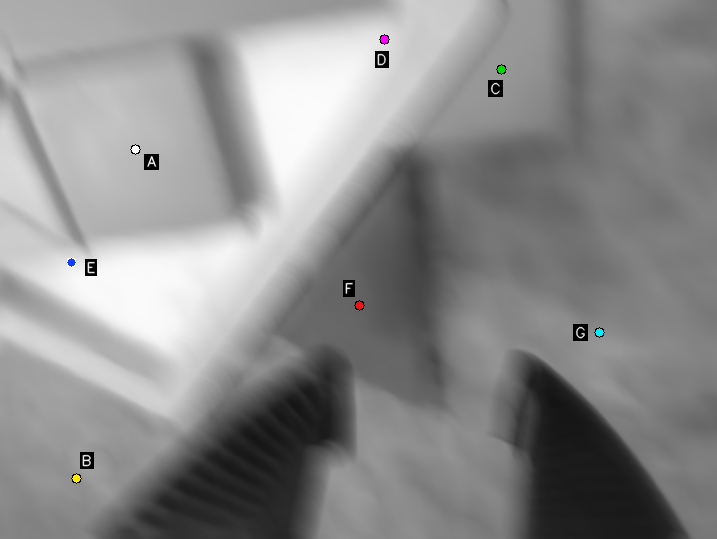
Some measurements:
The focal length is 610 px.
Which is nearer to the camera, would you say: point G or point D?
Point D is closer.
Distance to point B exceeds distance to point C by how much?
It's 72 mm farther away.
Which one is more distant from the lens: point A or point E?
It's point E.
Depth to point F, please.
The depth is 133 mm.
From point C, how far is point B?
It's about 160 mm.
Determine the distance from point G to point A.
approx 107 mm
